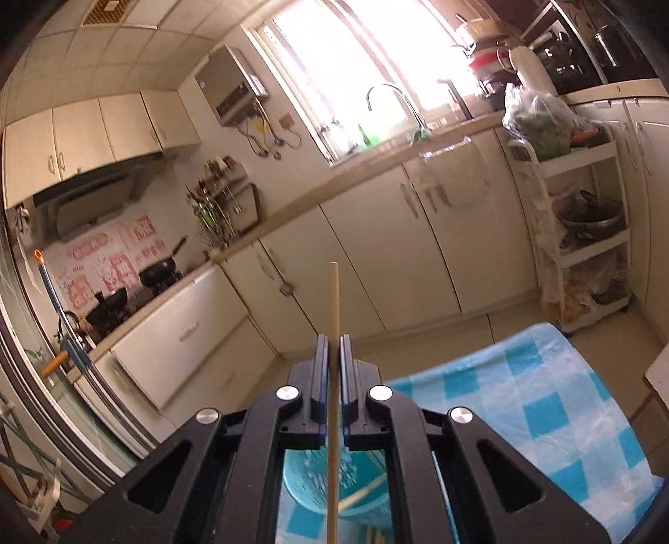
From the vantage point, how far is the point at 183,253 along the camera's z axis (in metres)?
1.736

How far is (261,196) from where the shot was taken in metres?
1.660

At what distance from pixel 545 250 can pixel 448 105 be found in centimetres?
97.3

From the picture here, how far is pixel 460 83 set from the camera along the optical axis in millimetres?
987

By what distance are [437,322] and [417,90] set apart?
126.7cm

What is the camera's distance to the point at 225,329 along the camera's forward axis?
127.2cm

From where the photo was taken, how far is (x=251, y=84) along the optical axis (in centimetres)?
115.9

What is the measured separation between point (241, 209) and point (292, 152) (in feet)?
1.706

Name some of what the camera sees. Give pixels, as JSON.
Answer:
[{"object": "basket", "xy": [309, 481]}, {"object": "white rack", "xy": [586, 234]}]

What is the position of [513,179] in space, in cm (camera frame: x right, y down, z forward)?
(63.0, -35.5, 68.9)

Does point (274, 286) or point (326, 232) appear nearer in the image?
point (326, 232)

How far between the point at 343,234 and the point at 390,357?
1.955 ft

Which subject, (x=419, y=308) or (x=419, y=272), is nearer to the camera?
(x=419, y=272)

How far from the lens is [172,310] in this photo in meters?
1.026

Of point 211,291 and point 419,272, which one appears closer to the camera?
point 419,272

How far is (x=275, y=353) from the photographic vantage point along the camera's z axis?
5.104 feet

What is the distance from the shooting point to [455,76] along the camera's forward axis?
0.980 metres

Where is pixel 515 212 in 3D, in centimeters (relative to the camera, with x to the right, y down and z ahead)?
(65.5, -24.6, 73.8)
